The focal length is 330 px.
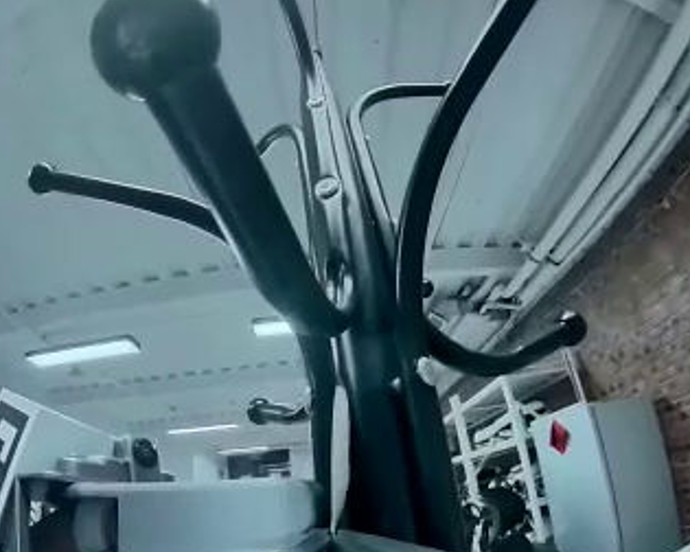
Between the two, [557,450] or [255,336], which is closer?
[557,450]

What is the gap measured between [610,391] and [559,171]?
4.830 ft

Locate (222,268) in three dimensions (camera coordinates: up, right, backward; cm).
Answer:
(8.0, -90.7, -241.0)

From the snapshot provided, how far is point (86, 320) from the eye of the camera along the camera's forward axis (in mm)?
2270

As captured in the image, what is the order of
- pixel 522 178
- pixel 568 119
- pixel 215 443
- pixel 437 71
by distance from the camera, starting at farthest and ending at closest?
pixel 215 443 → pixel 522 178 → pixel 568 119 → pixel 437 71

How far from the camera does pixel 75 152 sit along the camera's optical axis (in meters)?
1.429

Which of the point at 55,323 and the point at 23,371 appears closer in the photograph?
the point at 55,323

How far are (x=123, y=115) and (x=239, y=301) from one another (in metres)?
1.492

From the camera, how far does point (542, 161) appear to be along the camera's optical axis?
1.927 metres

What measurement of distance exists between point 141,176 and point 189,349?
2186 mm

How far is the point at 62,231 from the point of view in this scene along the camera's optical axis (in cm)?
177.1

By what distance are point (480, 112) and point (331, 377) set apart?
190.3 centimetres

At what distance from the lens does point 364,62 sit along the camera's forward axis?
4.655 feet

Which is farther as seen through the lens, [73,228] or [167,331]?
[167,331]

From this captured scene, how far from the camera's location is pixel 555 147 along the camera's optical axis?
184.6 cm

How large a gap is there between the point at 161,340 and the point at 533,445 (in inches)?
133.72

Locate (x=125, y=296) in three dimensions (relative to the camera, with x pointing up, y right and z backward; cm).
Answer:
(-8.8, -167.9, -228.1)

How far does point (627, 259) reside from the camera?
1.736 metres

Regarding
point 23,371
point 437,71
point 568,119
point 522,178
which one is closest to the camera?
point 437,71

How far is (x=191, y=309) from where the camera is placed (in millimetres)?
2459

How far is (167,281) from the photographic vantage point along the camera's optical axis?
235.3cm

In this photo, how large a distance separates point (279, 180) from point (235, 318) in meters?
1.552

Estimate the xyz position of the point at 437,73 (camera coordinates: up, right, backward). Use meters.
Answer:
(0.953, 0.418, -1.483)
